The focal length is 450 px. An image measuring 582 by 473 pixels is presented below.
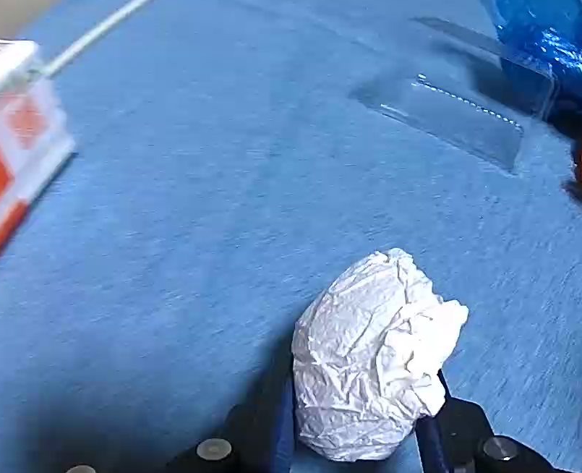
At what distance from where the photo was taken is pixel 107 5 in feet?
1.08

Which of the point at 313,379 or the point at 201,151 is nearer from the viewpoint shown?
the point at 313,379

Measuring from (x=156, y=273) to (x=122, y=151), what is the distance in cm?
7.8

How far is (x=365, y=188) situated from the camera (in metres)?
0.19

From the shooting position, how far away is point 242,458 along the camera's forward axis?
0.08m

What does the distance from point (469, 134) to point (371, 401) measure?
163 millimetres

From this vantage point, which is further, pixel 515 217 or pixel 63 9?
pixel 63 9

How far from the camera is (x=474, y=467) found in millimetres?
70

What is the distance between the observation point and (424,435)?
8.7 centimetres

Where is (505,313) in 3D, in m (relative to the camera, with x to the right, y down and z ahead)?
(0.078, 0.028, 0.147)

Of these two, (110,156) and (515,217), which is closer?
(515,217)

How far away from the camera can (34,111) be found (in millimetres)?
161

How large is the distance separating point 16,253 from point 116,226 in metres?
0.05

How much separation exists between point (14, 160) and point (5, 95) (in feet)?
0.10

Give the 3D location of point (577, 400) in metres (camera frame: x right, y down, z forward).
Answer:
(0.099, 0.058, 0.124)

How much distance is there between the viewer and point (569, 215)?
175 millimetres

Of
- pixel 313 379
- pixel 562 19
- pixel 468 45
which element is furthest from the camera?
pixel 468 45

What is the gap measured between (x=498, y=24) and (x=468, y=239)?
162mm

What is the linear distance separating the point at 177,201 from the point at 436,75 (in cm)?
16.5

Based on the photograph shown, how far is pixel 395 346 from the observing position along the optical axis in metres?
0.09

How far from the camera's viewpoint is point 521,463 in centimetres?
6.6

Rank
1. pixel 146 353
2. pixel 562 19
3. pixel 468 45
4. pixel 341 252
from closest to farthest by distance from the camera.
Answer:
1. pixel 146 353
2. pixel 341 252
3. pixel 562 19
4. pixel 468 45

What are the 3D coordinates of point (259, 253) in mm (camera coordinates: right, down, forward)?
(-12, 6, 167)
